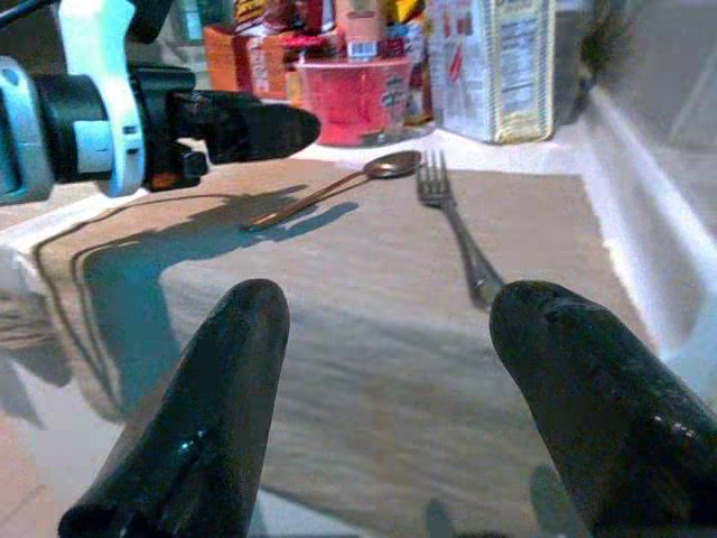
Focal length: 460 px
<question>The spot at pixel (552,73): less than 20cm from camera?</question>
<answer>no</answer>
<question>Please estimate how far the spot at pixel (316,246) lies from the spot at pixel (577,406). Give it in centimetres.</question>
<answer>roughly 20.2cm</answer>
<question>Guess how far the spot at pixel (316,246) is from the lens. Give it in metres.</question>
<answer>The spot at pixel (316,246) sits about 0.262m away.</answer>
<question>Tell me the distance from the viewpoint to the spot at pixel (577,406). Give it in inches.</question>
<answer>About 2.8in.</answer>
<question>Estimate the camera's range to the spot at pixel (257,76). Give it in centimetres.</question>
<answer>Roughly 62.9cm from the viewpoint.</answer>
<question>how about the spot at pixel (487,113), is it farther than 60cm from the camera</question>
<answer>no</answer>
